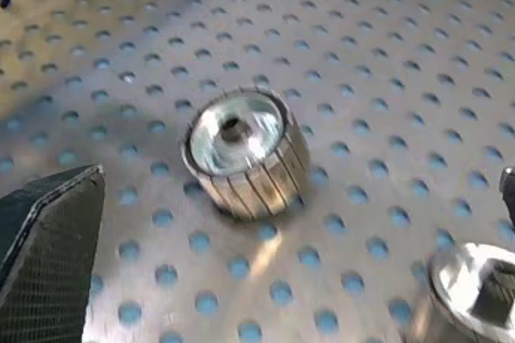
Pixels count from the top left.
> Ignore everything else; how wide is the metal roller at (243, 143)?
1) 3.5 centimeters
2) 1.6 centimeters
1
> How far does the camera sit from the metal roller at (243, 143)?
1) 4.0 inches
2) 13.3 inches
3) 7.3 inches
3
